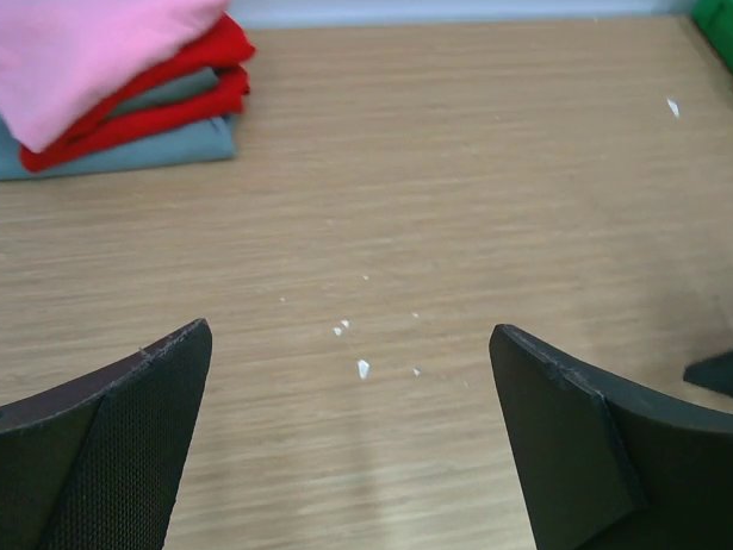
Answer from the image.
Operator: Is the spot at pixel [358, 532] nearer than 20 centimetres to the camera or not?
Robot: No
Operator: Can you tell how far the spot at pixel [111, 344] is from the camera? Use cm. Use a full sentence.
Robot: Measured from the camera, the spot at pixel [111, 344] is 40.0 centimetres away.
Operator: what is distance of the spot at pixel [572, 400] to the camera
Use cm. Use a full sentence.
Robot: From the lens, the spot at pixel [572, 400] is about 9.7 centimetres away.
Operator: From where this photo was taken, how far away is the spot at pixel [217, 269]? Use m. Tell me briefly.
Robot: The spot at pixel [217, 269] sits 0.442 metres from the camera.
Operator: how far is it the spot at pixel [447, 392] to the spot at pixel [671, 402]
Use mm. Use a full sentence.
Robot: The spot at pixel [447, 392] and the spot at pixel [671, 402] sit about 324 millimetres from each other.
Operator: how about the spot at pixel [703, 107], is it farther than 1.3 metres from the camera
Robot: No
